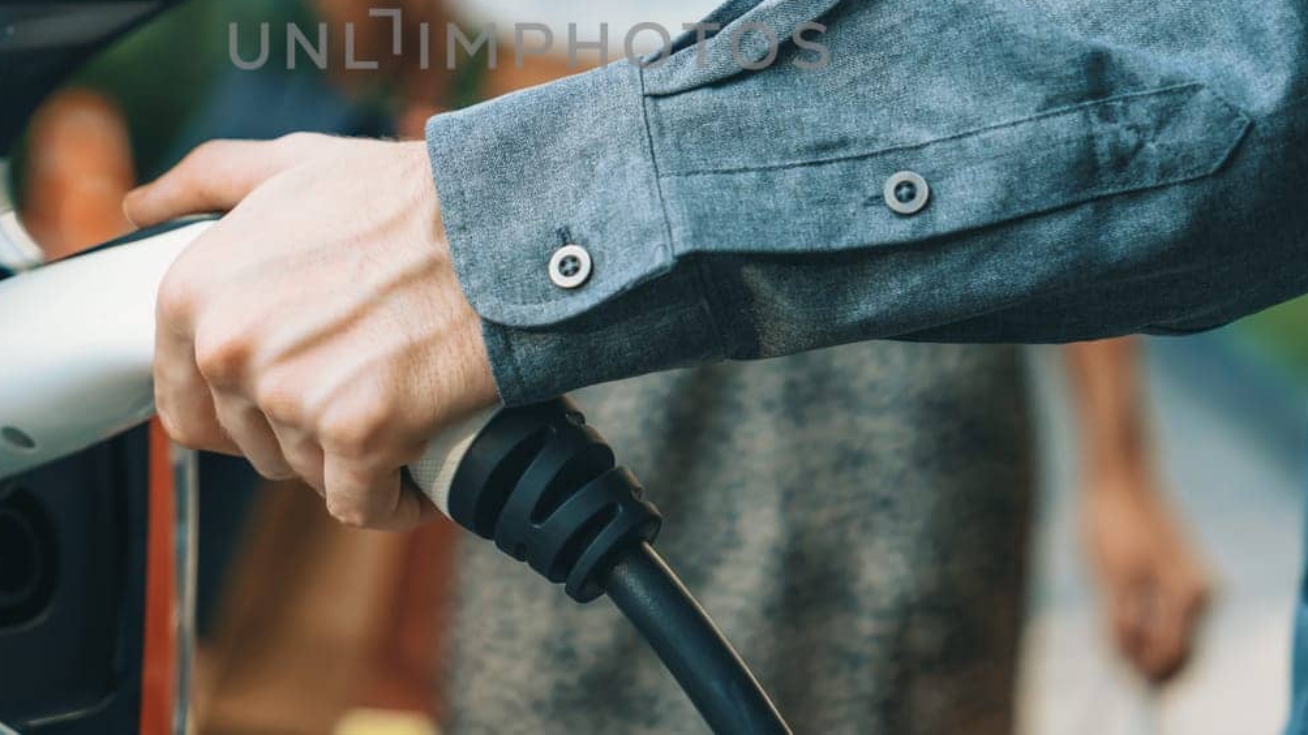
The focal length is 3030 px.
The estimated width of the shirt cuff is 66mm.
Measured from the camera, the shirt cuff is 934mm away.
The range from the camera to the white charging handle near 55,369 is 987mm.
